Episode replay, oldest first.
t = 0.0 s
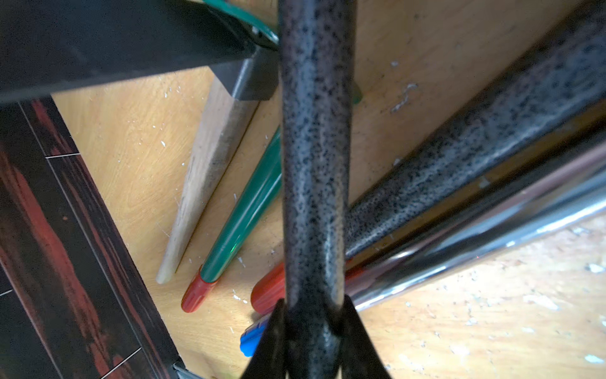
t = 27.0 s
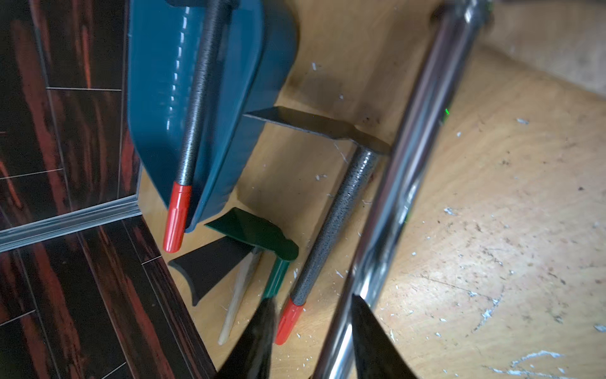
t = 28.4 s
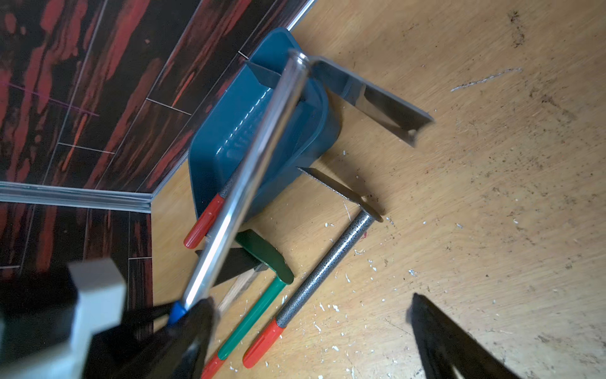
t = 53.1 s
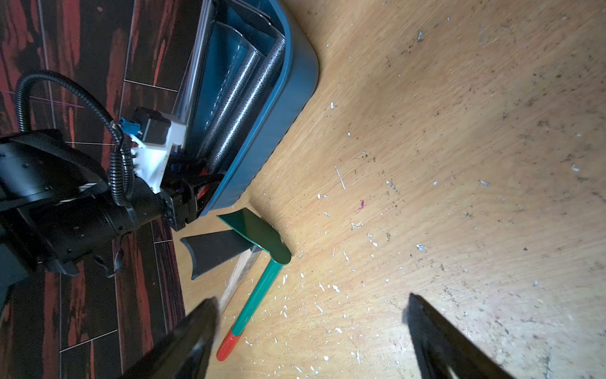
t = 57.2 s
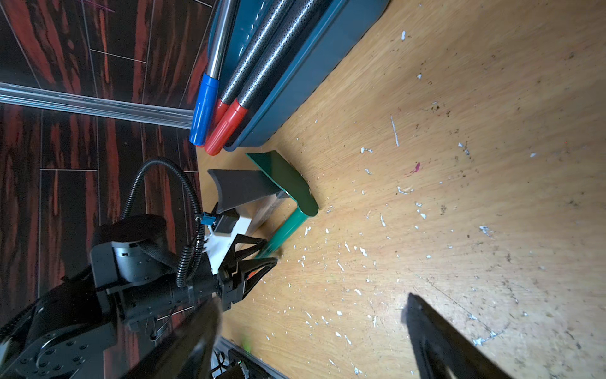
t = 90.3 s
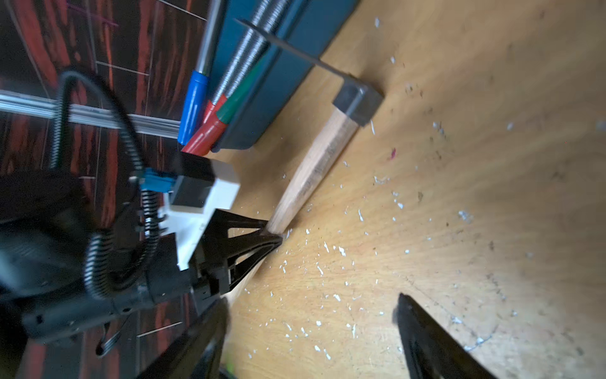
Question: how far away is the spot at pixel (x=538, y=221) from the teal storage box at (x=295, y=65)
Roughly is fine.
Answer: 258 millimetres

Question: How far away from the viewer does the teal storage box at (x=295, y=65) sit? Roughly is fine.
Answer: 263 millimetres

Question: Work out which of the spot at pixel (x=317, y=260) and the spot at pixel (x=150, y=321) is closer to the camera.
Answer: the spot at pixel (x=317, y=260)

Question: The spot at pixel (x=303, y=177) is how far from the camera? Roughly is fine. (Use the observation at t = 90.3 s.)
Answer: 237 millimetres

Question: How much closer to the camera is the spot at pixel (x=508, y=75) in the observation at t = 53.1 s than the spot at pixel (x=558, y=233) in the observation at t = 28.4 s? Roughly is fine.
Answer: 35 millimetres

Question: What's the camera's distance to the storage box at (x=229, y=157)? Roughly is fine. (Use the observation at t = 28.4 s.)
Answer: 524 millimetres

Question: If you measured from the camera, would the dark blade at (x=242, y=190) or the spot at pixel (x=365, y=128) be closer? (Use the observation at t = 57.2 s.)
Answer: the spot at pixel (x=365, y=128)

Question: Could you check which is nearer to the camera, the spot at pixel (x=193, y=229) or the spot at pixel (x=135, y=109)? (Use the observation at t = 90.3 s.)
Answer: the spot at pixel (x=193, y=229)

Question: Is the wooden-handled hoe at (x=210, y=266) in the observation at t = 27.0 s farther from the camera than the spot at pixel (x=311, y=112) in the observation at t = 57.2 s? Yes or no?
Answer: no

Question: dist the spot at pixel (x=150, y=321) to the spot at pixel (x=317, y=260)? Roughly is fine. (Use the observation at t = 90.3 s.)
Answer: 708 millimetres

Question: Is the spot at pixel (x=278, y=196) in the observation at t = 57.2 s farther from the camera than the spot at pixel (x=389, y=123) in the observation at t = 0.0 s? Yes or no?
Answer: yes

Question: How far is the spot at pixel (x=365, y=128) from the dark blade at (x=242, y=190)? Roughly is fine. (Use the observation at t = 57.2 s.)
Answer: 175 millimetres

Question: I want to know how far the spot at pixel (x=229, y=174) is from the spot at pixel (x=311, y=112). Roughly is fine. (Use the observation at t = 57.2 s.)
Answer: 145 millimetres

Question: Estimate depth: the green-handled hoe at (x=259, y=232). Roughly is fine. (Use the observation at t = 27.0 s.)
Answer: 298 millimetres

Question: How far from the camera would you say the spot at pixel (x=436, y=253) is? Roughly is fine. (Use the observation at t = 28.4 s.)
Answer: 248 millimetres

